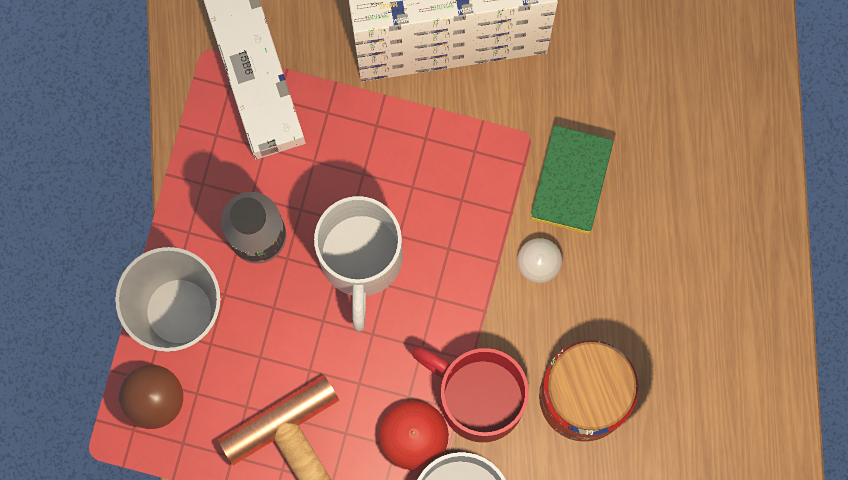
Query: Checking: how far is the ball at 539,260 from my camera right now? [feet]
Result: 7.7 ft
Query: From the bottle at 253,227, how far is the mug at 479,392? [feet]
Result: 0.9 ft
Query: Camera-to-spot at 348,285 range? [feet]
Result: 7.6 ft
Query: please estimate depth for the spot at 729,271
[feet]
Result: 7.9 ft
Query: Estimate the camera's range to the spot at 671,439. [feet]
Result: 7.8 ft
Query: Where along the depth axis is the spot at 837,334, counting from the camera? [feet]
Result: 10.7 ft
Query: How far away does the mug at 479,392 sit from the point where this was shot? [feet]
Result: 7.8 ft
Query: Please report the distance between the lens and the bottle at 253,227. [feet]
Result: 7.5 ft
